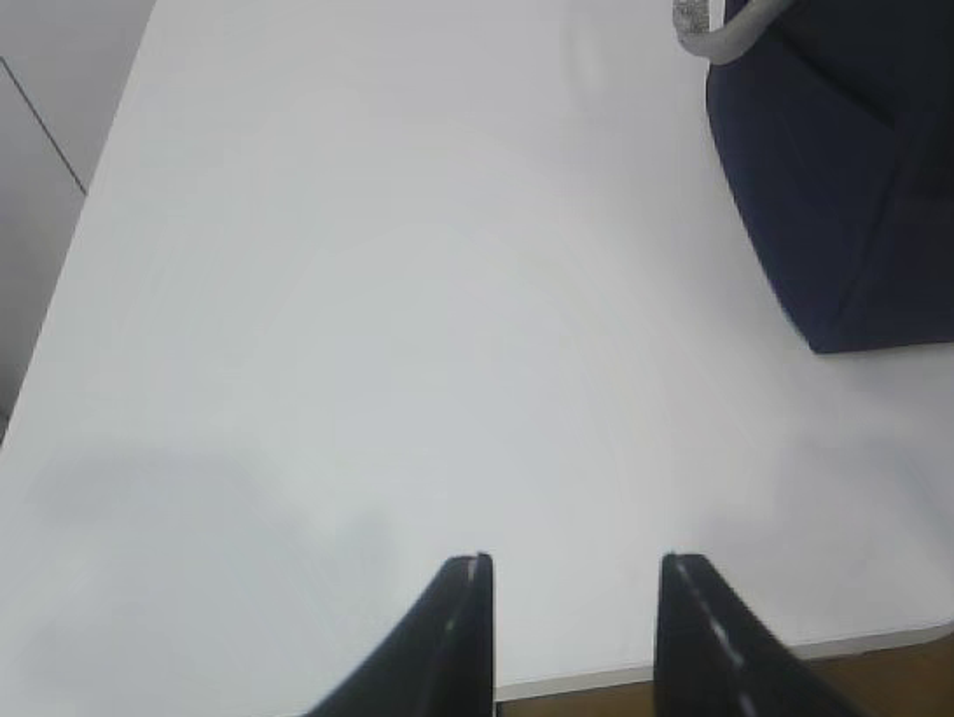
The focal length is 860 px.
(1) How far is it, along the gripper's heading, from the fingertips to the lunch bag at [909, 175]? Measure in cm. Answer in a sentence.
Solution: The fingertips would draw even with the lunch bag at [909, 175] after a forward move of 23.6 cm.
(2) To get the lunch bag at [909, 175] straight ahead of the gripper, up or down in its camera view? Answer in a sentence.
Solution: Aiming the end effector at the lunch bag at [909, 175] requires, in the camera image, a move up.
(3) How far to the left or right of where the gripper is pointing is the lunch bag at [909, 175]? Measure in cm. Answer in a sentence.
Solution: Compared with the fingertips, the lunch bag at [909, 175] sits off to the side by 12.8 cm to the right.
